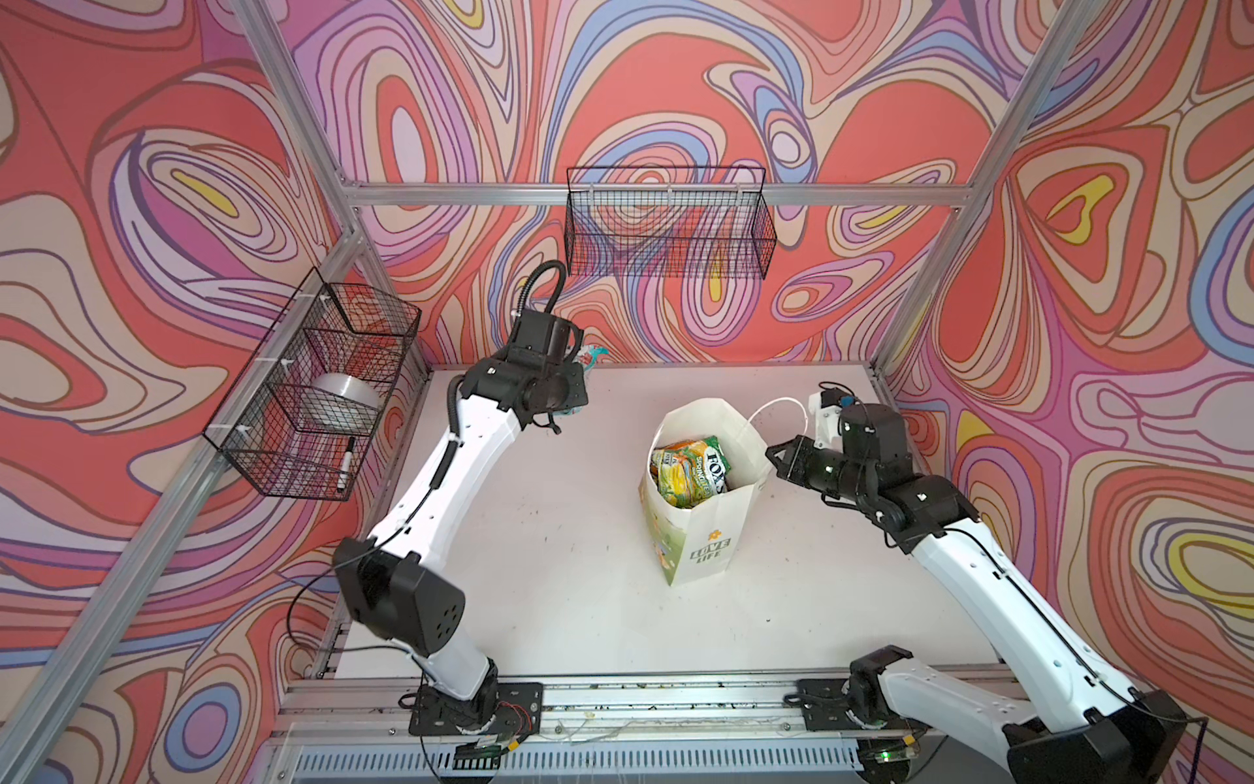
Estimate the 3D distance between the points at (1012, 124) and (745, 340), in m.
0.62
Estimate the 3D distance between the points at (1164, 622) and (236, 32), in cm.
149.4
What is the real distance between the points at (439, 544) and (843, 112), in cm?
94.3
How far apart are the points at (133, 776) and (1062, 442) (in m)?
1.29
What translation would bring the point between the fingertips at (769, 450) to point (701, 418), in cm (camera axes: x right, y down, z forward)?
-9.8, -5.1, 6.3
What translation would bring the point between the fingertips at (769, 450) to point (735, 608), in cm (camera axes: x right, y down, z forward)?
-3.5, 28.9, 8.9
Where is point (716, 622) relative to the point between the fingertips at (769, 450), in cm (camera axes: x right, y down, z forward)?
-7.0, 30.8, 7.5
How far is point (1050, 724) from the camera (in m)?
0.41
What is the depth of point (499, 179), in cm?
92.3
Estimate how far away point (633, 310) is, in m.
1.16
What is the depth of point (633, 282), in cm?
110.9
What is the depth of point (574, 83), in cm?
81.3
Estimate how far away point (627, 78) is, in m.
0.80
